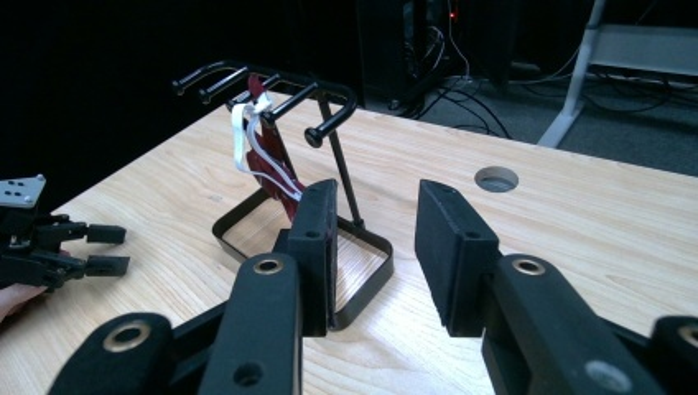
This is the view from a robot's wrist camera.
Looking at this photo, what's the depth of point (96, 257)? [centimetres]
39.0 centimetres.

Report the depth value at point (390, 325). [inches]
12.4 inches.

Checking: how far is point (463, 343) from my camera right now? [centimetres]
29.2 centimetres.

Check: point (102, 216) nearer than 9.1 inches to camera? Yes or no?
No.

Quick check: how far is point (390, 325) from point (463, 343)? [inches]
2.4 inches.

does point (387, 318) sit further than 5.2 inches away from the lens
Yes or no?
Yes.

